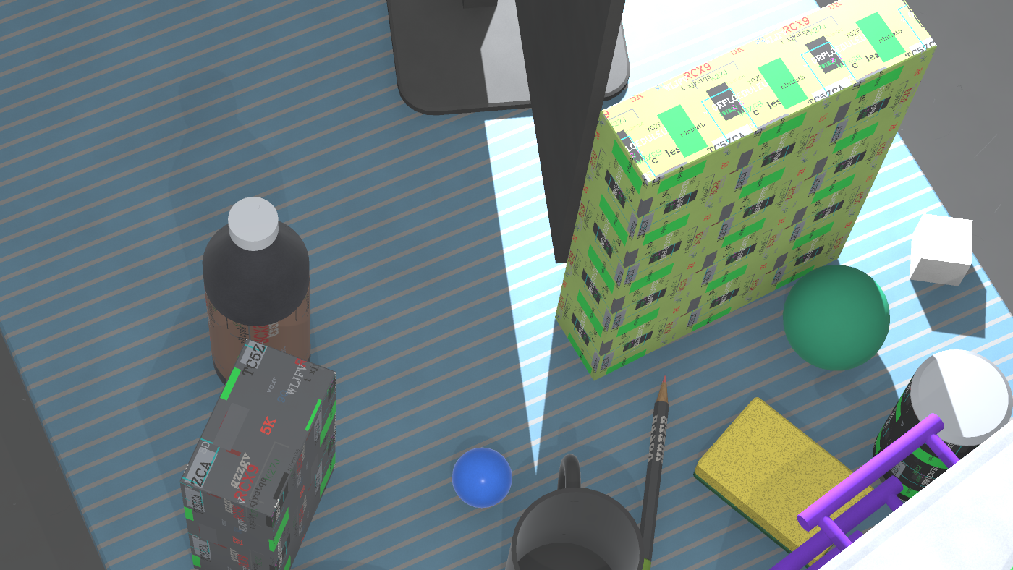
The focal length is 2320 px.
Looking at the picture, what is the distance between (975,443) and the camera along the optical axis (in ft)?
4.797

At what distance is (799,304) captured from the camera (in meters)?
1.562

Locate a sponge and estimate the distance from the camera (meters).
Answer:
(772, 474), 1.545 meters

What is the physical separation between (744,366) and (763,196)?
0.633ft

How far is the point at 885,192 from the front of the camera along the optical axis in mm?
1669

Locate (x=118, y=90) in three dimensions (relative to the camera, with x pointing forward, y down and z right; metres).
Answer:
(1.659, -0.139, -0.278)

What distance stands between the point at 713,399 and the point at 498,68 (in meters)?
0.291

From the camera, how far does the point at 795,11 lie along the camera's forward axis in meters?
1.728

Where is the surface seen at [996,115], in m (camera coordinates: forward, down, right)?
(2.586, -0.189, 0.547)

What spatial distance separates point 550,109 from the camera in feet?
4.877

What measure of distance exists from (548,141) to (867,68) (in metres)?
0.236

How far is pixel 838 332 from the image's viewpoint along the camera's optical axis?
154.9cm

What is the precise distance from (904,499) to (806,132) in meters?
0.306

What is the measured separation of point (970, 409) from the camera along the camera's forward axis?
57.80 inches

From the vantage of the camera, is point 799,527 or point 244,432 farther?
point 799,527

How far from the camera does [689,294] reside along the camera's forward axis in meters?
1.536

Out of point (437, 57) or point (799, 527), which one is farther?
point (437, 57)

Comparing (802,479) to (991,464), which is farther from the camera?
(802,479)
